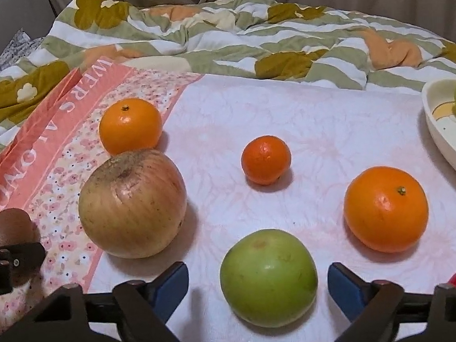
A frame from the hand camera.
Q: To pass between the green fruit located at x=268, y=279 and the larger orange located at x=385, y=212 without going around either, which side of the larger orange located at x=385, y=212 should the fingers skim past, left or right?
A: Left
Q: For a person standing where the camera is and facing the same way, which hand, right or left, is farther from the larger orange located at x=385, y=212?
A: Left
Q: Rotating the picture 90 degrees counterclockwise, which would sit farther right, the green fruit located at x=268, y=279 or the larger orange located at x=385, y=212?
A: The green fruit
Q: If the image were displayed upside down on a monitor, which of the larger orange located at x=385, y=212 or the green fruit located at x=268, y=279 would a viewer see further down the screen?
A: The larger orange
